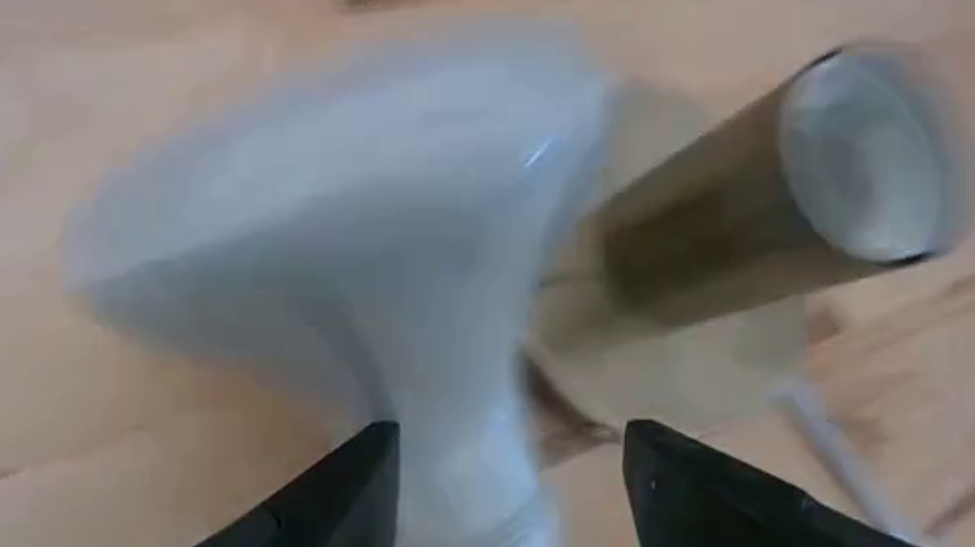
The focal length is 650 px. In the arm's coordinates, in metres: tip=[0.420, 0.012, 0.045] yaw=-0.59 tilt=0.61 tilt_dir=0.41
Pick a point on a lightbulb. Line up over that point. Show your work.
Lightbulb: at (345, 235)
Where the gripper would land: (435, 449)
Offset right in the picture ~ -0.022 m
Offset up in the picture ~ 0.045 m
Picture right, in the arm's axes = (cos(yaw), sin(yaw)) = (cos(-0.59), sin(-0.59)) = (0.831, -0.556)
Picture up, in the arm's axes = (-sin(yaw), cos(yaw)) = (0.556, 0.831)
Move = offset right * picture right + offset up * picture up = -0.022 * (0.831, -0.556) + 0.045 * (0.556, 0.831) = (0.007, 0.050) m
Target = tip + move = (0.420, 0.012) + (0.007, 0.050) = (0.427, 0.062) m
Distance to move = sqrt(0.007**2 + 0.050**2) = 0.050 m
Already lined up (within 0.02 m)? 0.050 >= 0.02, so no
